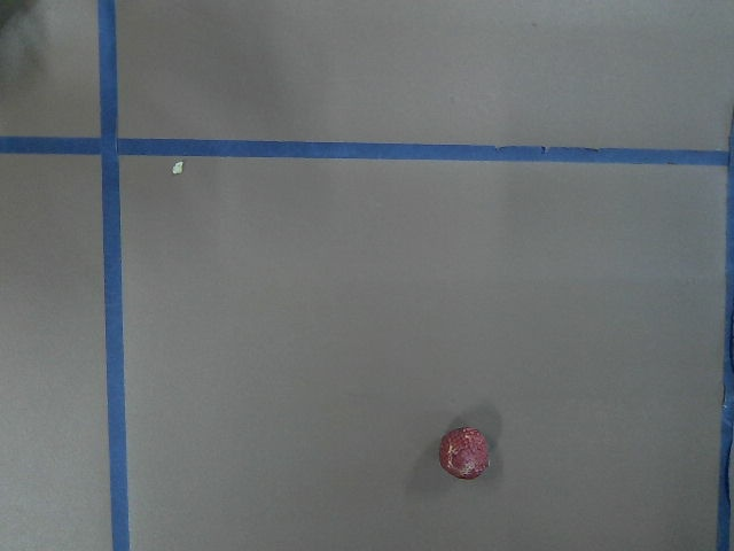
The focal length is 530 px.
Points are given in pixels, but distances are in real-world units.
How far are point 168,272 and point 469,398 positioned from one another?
20.2 centimetres

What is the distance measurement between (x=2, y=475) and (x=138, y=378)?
0.096 metres

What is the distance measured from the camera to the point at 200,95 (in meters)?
0.314

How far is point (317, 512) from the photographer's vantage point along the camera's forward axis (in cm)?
33.4

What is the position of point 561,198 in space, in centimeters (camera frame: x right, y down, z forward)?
(12.5, -5.2, 34.3)

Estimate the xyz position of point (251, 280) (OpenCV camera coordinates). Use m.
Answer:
(-0.070, 0.001, 0.323)

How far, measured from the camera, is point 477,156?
0.335 m

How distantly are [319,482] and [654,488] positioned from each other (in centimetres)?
22.7

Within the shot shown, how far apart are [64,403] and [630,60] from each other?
410 mm

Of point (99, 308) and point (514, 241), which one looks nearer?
point (99, 308)

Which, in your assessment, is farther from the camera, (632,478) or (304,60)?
(632,478)

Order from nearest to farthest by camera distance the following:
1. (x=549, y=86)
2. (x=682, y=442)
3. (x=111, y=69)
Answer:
(x=111, y=69), (x=549, y=86), (x=682, y=442)

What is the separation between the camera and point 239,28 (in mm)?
315

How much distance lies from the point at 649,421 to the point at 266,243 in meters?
0.279

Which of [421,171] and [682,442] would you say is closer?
[421,171]

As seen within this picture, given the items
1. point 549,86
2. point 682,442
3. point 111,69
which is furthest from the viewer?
point 682,442

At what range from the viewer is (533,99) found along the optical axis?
0.338m

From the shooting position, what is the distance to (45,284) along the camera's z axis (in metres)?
0.309

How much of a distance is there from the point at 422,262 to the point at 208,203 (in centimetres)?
13.5

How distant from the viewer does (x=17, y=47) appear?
0.987 feet

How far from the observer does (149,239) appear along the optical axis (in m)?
0.315

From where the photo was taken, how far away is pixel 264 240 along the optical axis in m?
0.322

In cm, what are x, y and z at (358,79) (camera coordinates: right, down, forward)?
(-0.6, -12.1, 32.4)
